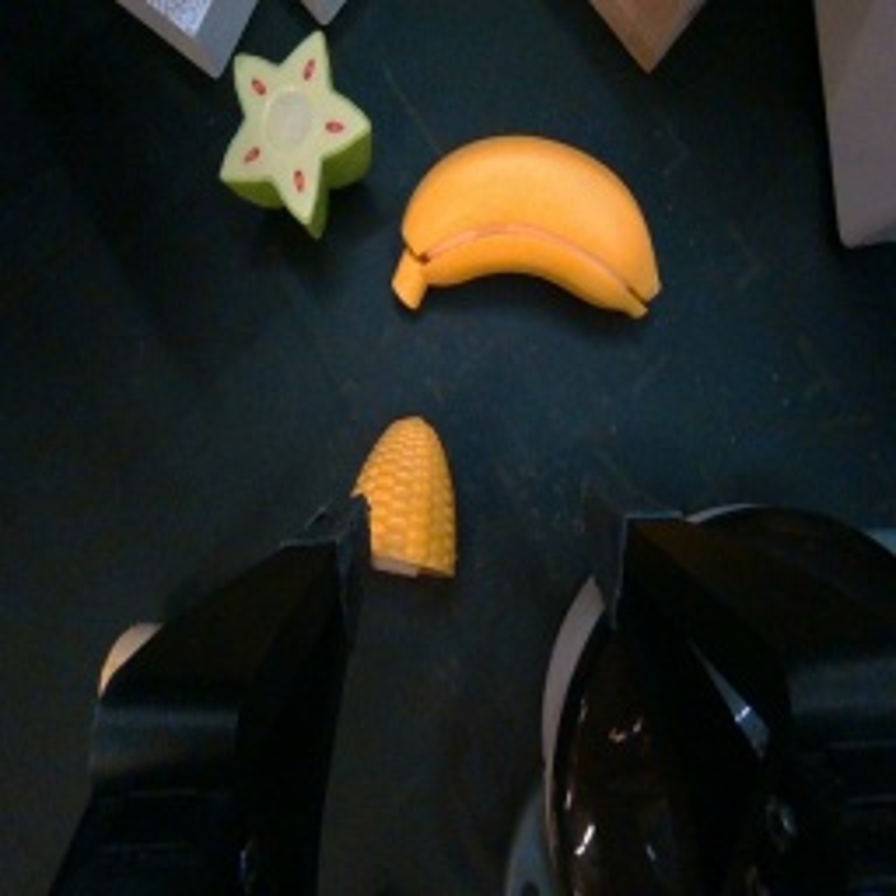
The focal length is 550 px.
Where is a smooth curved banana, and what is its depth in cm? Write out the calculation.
Pixel: (537, 208)
Edge pixels: (403, 218), (644, 230)
Size in the image = sqrt((644 - 403)^2 + (230 - 218)^2) = 241 px
Physical size: about 8.2 cm
Depth = focal length * physical size / size in the image = 550 * 8.2 / 241 = 18.7 cm
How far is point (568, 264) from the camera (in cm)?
18.5
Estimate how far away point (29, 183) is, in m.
0.216
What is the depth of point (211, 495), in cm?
20.6
